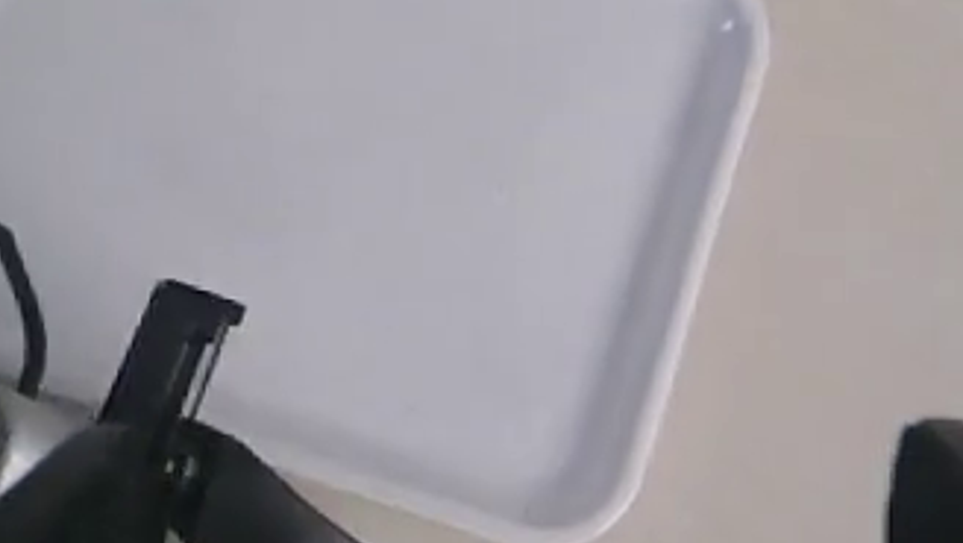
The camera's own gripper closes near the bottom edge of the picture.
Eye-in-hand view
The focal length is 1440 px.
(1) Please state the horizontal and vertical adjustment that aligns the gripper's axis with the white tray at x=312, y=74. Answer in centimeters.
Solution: left: 6.2 cm; down: 7.2 cm
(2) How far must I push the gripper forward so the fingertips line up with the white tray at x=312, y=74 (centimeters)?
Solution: 34.3 cm
